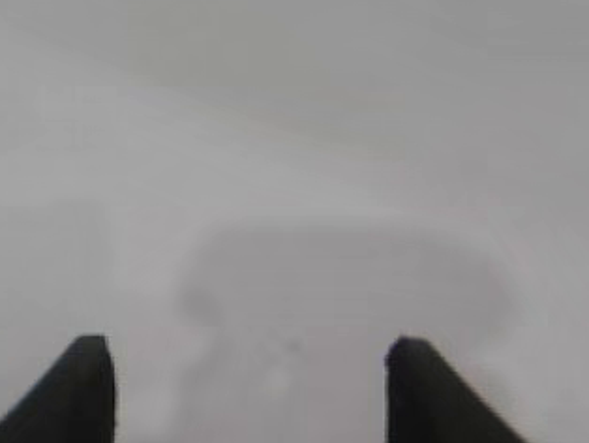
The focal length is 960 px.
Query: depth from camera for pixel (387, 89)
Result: 26.0 cm.
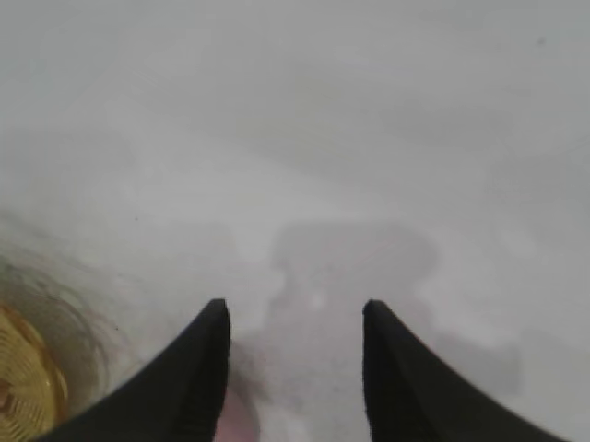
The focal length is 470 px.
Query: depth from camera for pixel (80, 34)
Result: 28.0 cm.
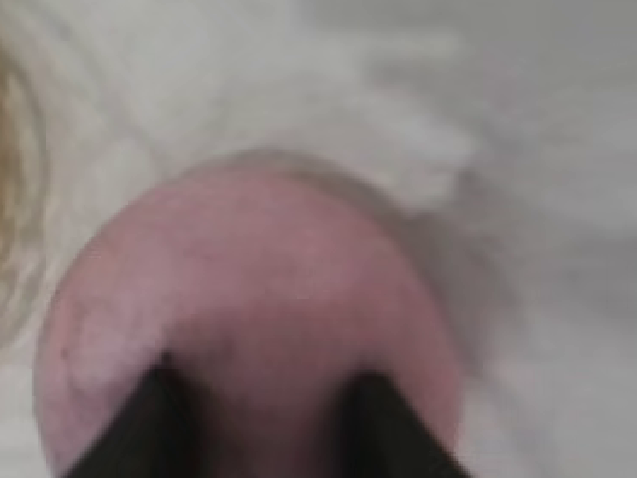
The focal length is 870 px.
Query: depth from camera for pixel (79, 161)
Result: 15.8 cm.
